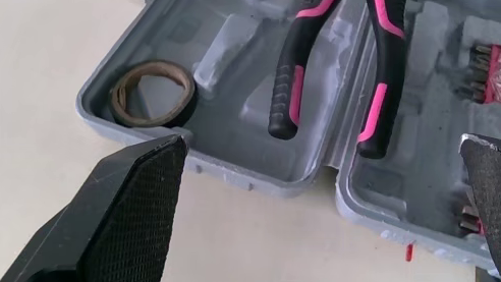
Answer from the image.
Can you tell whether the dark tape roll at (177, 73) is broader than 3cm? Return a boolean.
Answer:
True
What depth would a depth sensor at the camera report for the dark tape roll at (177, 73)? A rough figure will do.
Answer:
21cm, roughly.
